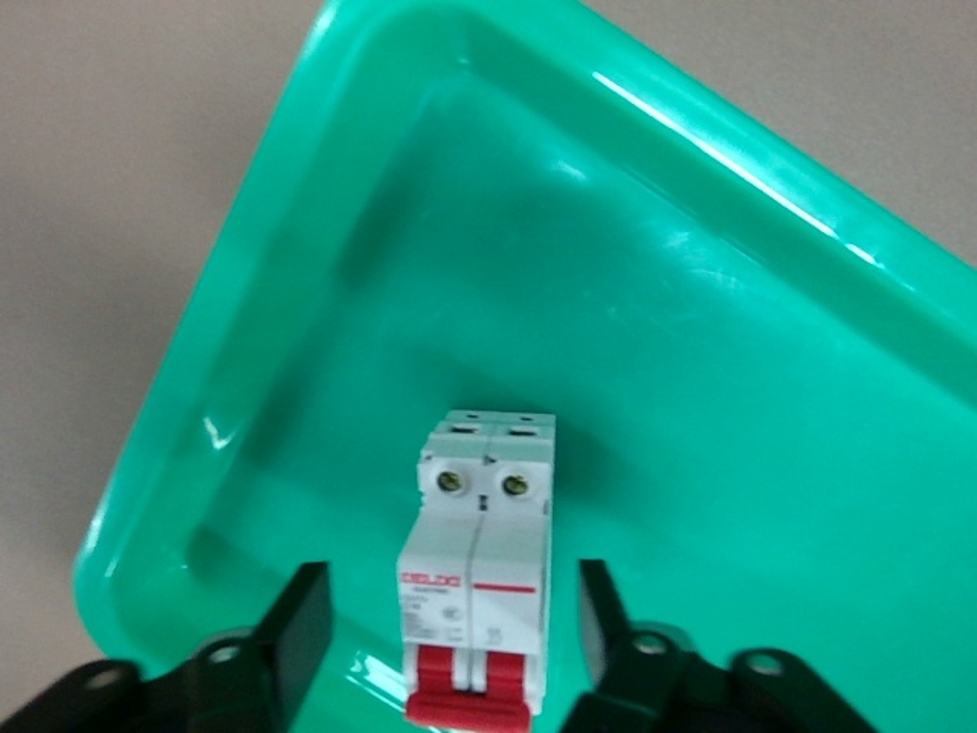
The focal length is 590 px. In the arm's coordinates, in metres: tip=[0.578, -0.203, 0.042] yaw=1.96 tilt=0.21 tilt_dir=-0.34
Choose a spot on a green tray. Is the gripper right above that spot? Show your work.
Green tray: at (496, 213)
Spot straight below the gripper: (453, 584)
Gap right in the image ≈ 0.007 m
Gap up in the image ≈ 0.099 m
Image right, in the arm's axes = (cos(yaw), sin(yaw)) = (cos(1.96), sin(1.96)) = (-0.379, 0.925)
Image up, in the arm's axes = (-sin(yaw), cos(yaw)) = (-0.925, -0.379)
Move = gap right × image right + gap up × image up = 0.007 × (-0.379, 0.925) + 0.099 × (-0.925, -0.379) = (-0.094, -0.031) m
Goal = tip + move = (0.578, -0.203) + (-0.094, -0.031) = (0.484, -0.234) m
Length of the move = √((-0.094)² + (-0.031)²) = 0.099 m
Lined up (within 0.02 m)? 0.099 ≥ 0.02, so no
